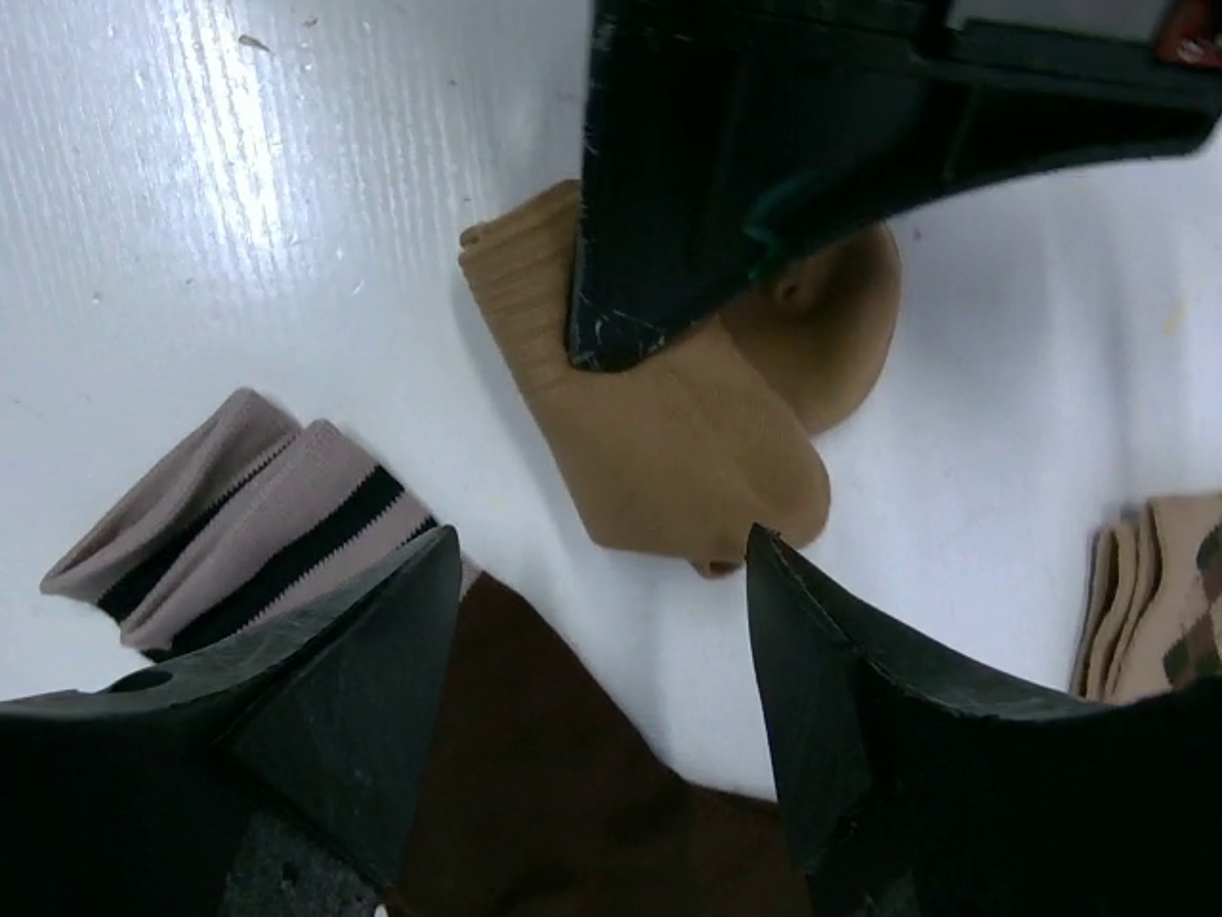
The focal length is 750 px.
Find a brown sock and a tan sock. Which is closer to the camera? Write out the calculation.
Brown sock: at (548, 812), depth ≈ 21.0 cm
Tan sock: at (676, 449), depth ≈ 17.1 cm
Comparison: 17.1 < 21.0
Answer: tan sock
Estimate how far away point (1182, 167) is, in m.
0.234
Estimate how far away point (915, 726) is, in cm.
6.0
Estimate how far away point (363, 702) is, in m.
0.098
